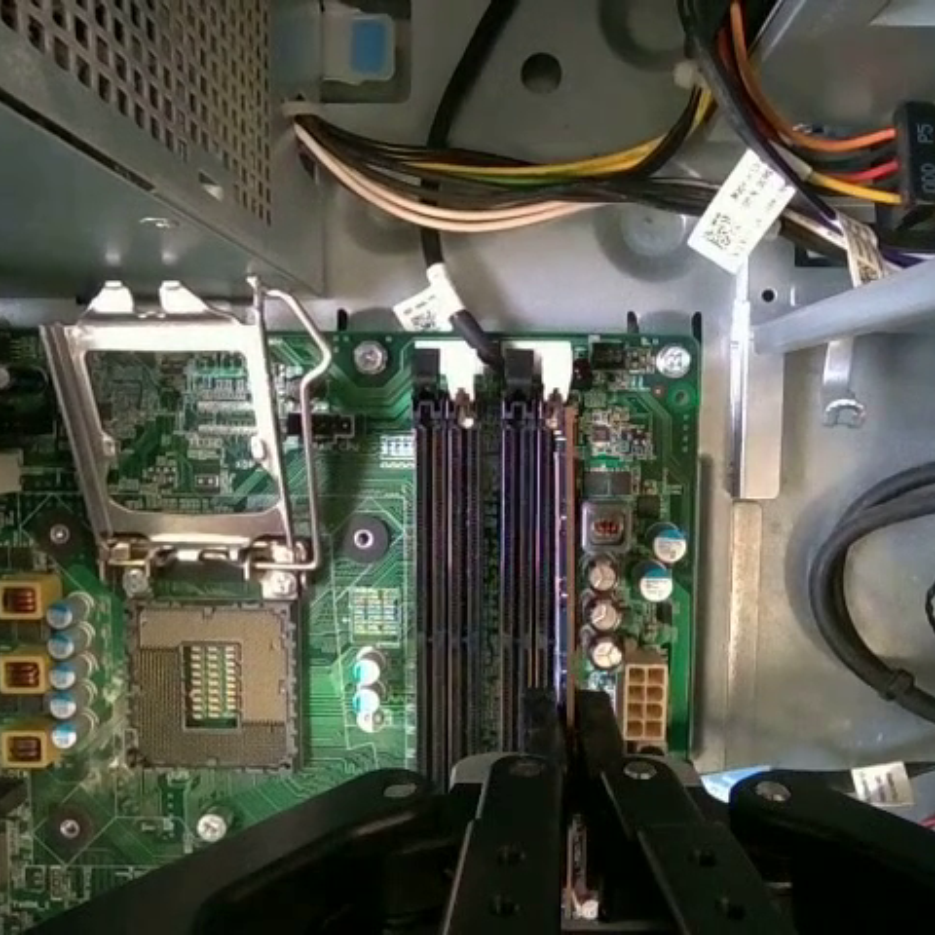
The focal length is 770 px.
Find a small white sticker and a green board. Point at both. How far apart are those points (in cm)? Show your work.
Small white sticker: pixel (756, 193), depth ≈ 15.3 cm
Green board: pixel (108, 817), depth ≈ 19.3 cm
Difference in the image plane ≈ 20.8 cm
Depth difference = 19.3 - 15.3 = 4.0 cm
Total distance = sqrt(difference in the image plane^2 + depth difference^2) = sqrt(20.8^2 + 4.0^2) = 21.2 cm
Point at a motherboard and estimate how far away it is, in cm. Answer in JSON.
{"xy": [108, 710], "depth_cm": 19.0}
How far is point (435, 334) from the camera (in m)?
0.182
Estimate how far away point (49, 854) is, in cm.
19.4
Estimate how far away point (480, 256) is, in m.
0.191
